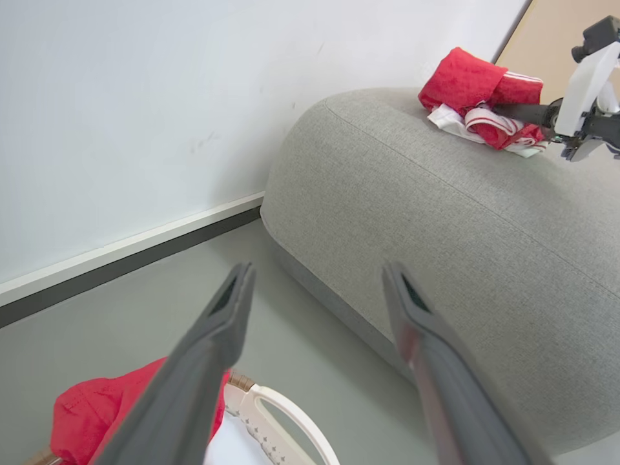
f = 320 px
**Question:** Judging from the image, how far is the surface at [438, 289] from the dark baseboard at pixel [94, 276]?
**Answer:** 49.3 centimetres

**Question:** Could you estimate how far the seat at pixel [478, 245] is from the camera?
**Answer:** 34.3 centimetres

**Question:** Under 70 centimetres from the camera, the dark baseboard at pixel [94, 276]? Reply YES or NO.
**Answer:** YES

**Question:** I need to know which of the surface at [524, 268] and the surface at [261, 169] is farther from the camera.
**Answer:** The surface at [261, 169]

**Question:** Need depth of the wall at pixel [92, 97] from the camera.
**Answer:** 33.8 centimetres

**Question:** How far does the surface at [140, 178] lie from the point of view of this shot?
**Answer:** 44.5 centimetres

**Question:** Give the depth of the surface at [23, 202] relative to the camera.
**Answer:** 34.4 centimetres

